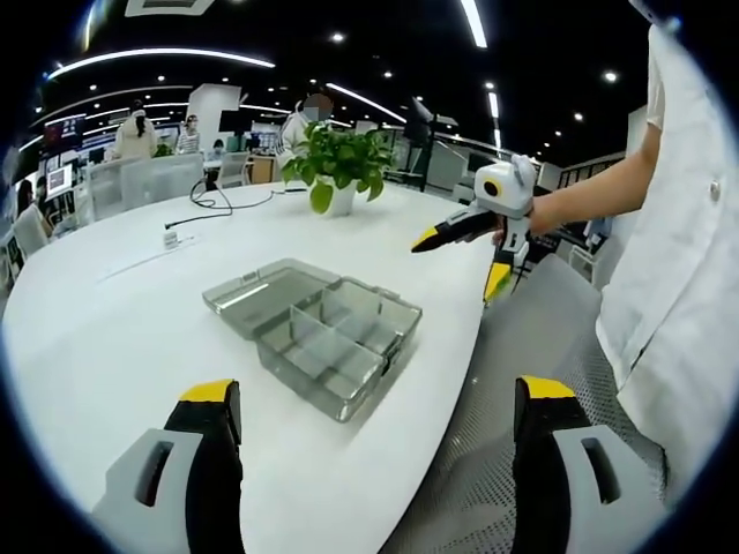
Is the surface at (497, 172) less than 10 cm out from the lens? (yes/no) No
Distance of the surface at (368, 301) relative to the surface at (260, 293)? 14.7 cm
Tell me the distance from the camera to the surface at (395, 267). 50.3 cm
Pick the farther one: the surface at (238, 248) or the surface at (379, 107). The surface at (379, 107)
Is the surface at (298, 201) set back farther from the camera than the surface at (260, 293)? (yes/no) Yes
